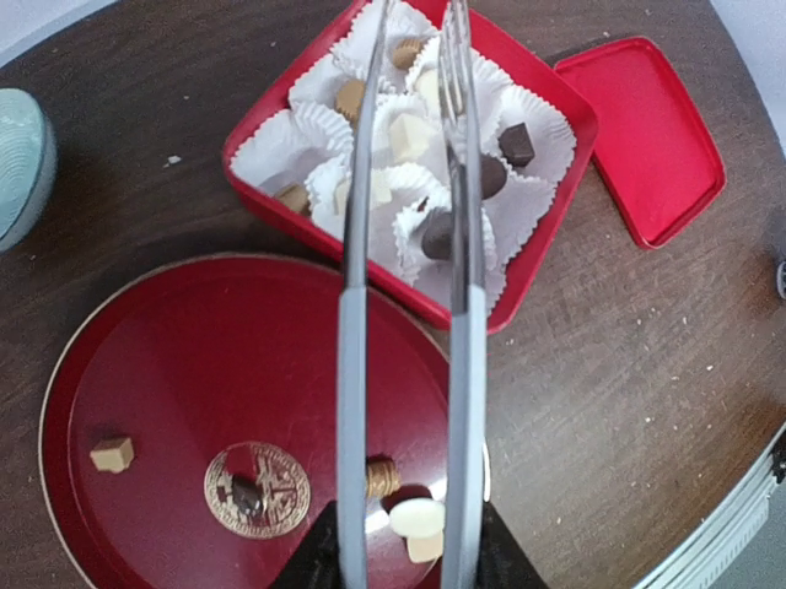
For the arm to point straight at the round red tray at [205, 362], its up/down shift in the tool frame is 4.2 centimeters down.
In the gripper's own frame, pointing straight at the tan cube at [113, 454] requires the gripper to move down.
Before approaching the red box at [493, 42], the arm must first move 5.8 centimeters right and 15.3 centimeters up.
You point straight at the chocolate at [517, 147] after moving 7.5 centimeters right and 7.8 centimeters up.
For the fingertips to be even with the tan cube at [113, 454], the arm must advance 8.0 centimeters.
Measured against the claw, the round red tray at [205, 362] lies left.
